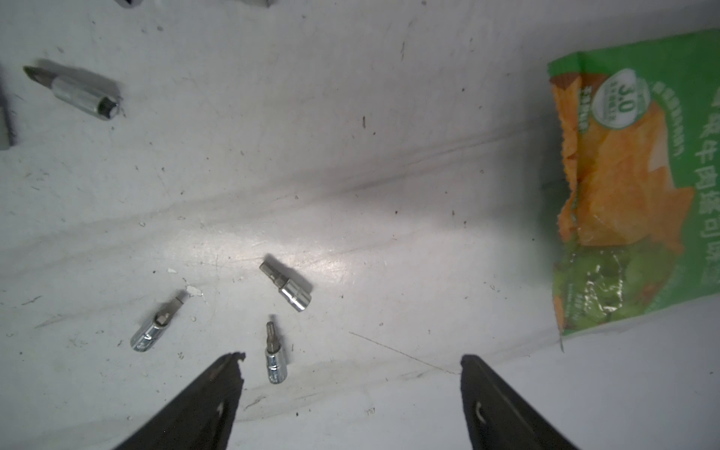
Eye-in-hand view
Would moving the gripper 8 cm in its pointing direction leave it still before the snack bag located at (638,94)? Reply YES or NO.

NO

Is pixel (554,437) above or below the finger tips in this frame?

below

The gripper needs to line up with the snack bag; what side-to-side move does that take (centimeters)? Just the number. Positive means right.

11.3

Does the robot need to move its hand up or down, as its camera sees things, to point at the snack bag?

up

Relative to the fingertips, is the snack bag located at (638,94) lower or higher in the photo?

higher

